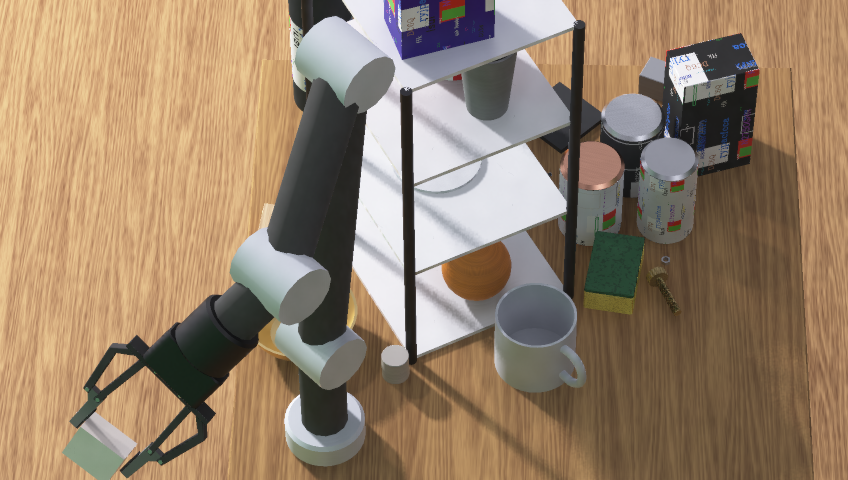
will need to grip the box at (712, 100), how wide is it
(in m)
0.11 metres
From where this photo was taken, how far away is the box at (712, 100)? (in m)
3.79 metres
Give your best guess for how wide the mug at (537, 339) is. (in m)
0.09 metres
